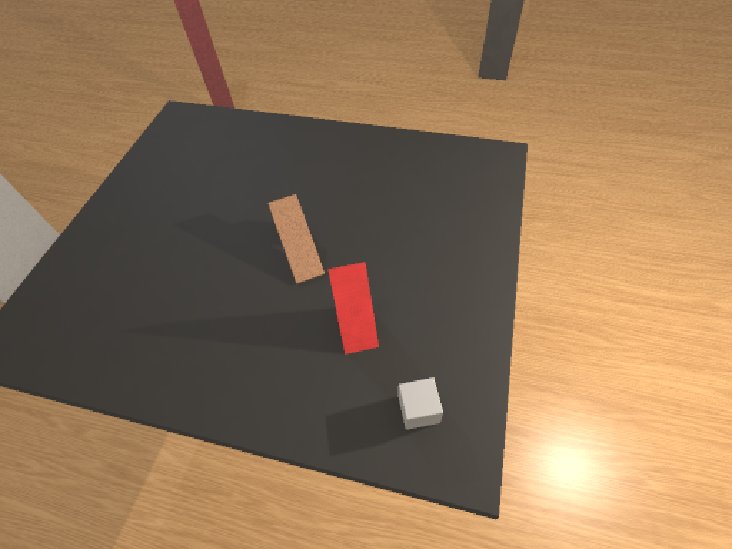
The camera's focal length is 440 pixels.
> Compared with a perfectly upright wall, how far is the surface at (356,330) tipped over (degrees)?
33
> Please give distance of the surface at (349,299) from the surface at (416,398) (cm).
19.6
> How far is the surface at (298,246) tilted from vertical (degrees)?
64
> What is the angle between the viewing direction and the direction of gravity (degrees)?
34
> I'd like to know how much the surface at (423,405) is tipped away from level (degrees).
0
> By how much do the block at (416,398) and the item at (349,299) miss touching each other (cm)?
9.6
